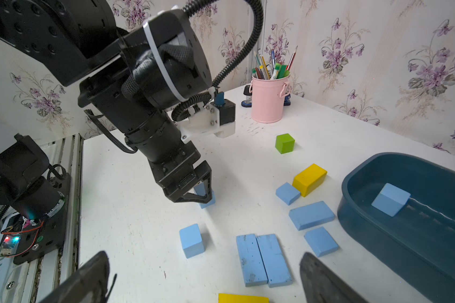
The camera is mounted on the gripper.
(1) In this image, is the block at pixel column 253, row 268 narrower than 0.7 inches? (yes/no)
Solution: no
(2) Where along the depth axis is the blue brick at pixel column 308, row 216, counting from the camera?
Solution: 11.4 inches
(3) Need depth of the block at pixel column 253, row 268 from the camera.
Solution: 9.6 inches
